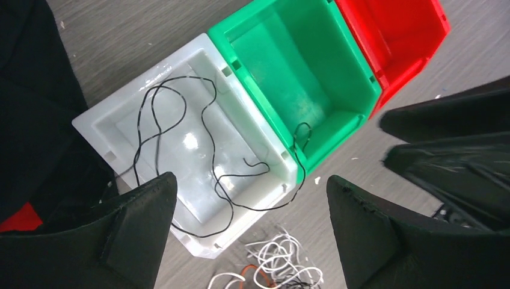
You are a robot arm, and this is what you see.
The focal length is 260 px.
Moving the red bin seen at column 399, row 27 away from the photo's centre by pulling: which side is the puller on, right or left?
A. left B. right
B
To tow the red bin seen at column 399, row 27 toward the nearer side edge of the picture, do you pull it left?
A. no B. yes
A
